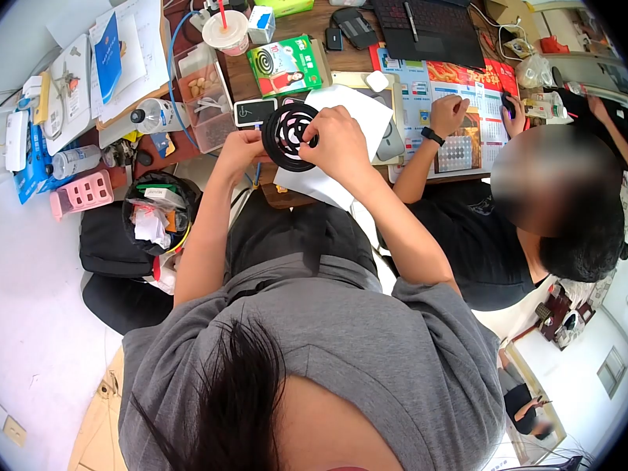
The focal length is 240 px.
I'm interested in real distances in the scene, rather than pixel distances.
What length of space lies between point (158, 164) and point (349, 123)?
59.5 cm

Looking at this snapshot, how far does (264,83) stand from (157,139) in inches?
14.08

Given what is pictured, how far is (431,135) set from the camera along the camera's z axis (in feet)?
1.689

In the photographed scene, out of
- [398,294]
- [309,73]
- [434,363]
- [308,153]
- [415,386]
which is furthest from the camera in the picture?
[309,73]

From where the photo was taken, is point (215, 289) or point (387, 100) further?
point (387, 100)

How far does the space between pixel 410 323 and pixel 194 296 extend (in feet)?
0.995

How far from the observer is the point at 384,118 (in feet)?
1.729

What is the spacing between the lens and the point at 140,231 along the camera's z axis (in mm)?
617

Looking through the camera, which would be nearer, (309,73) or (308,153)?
(308,153)

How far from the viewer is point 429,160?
54.7 centimetres

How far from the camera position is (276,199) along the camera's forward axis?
614 mm

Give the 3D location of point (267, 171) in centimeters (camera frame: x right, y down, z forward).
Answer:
(-11.3, -15.9, 57.6)

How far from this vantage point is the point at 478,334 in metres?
0.230

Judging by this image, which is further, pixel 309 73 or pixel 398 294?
pixel 309 73

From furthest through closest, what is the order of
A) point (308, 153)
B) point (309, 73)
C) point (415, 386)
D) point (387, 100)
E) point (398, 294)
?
point (387, 100) → point (309, 73) → point (398, 294) → point (308, 153) → point (415, 386)

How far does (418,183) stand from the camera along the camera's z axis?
57.0 centimetres

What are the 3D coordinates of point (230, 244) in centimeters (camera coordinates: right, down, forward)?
(-17.8, 1.9, 49.0)

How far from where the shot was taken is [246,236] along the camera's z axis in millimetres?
499

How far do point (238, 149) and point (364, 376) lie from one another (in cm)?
34.5

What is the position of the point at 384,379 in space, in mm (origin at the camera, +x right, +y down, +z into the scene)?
(65, 127, 179)

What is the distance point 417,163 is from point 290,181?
1.083 feet

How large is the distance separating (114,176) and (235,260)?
1.873ft

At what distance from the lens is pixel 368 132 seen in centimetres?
54.0
